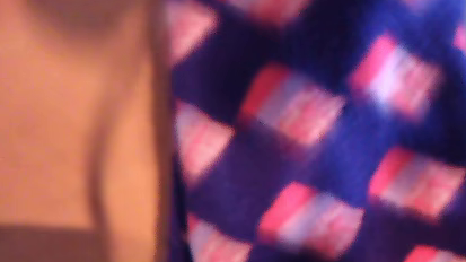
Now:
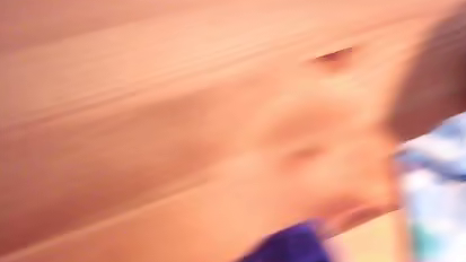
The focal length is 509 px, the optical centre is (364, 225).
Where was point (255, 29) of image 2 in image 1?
out of view
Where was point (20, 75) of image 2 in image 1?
out of view
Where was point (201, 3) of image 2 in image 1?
out of view
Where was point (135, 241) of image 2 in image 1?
out of view
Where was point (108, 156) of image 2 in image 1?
out of view
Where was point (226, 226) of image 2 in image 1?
out of view
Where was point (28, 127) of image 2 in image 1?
out of view
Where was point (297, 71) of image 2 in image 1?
out of view
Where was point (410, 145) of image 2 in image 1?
out of view
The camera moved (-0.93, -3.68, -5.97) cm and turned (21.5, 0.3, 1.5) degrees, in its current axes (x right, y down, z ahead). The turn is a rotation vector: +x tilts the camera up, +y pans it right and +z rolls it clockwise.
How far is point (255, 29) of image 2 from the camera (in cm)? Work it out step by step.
Match in image 1: out of view, so can't triangulate
Depth by eye ≈ 27.1 cm
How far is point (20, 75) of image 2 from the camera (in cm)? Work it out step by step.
Match in image 1: out of view, so can't triangulate
Depth by eye ≈ 23.5 cm
